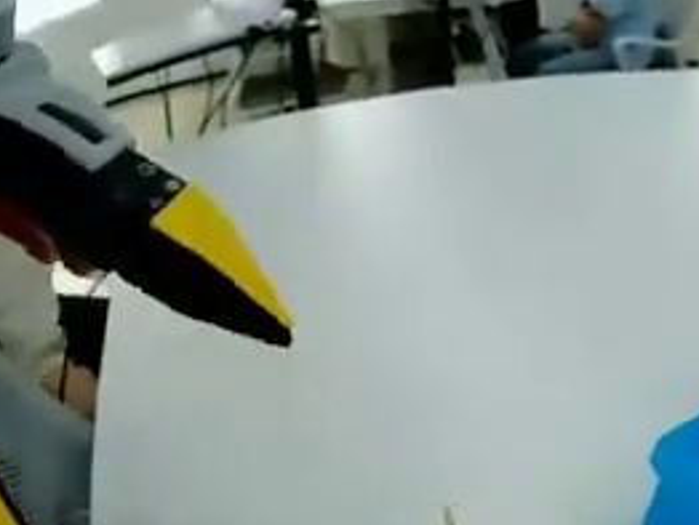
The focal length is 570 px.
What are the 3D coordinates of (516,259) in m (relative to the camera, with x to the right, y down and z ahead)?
(0.113, -0.002, 0.374)

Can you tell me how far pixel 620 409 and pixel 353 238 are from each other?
23.4 centimetres

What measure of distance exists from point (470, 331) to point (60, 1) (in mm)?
4753

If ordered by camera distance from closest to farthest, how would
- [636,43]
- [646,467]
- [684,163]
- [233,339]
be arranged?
[646,467]
[233,339]
[684,163]
[636,43]

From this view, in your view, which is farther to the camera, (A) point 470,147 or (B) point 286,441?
(A) point 470,147

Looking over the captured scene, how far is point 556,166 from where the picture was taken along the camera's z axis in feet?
1.624

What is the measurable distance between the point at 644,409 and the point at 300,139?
0.477 meters

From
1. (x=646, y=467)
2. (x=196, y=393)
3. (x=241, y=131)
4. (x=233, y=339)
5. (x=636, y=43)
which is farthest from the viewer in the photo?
(x=636, y=43)

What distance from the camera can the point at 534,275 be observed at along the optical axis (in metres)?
0.355

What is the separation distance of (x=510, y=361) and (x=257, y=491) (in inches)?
5.91

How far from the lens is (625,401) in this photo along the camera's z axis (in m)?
0.255

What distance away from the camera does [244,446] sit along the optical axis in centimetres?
26.9

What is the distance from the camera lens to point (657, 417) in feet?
0.795

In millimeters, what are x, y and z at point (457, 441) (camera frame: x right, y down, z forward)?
(49, 85, 254)

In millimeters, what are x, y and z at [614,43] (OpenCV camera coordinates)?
(933, -818, 1785)

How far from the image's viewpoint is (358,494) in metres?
0.236

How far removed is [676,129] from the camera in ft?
1.844

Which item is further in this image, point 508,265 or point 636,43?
point 636,43

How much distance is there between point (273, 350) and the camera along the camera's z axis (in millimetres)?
327

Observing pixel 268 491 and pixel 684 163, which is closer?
pixel 268 491

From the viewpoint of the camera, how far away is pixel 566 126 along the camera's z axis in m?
0.582

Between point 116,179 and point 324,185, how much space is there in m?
0.372

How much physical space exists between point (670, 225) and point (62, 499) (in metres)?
0.454
